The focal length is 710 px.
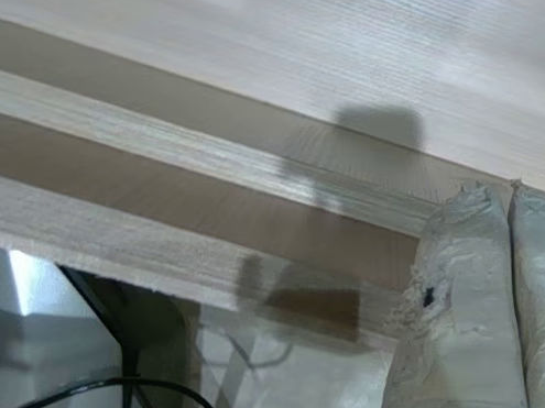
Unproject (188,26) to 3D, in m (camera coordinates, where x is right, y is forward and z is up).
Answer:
(-0.046, 0.448, 0.104)

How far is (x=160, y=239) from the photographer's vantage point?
280 mm

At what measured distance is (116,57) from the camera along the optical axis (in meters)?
0.451

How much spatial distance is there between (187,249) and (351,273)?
2.42 inches

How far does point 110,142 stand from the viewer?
1.155 feet

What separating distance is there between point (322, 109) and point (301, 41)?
0.042 meters

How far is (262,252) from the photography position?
27.4 centimetres

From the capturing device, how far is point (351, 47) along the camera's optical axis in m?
0.432

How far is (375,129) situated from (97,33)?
172mm

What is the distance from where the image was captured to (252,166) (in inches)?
13.13

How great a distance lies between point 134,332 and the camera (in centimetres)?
54.3

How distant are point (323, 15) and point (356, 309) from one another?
22.9 centimetres

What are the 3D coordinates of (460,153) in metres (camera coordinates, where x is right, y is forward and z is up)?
(0.118, 0.437, 0.033)

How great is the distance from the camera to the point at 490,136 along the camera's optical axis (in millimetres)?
431

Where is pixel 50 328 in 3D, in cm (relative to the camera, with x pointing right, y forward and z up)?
(-13.8, 49.5, -8.1)

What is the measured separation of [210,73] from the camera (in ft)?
1.486
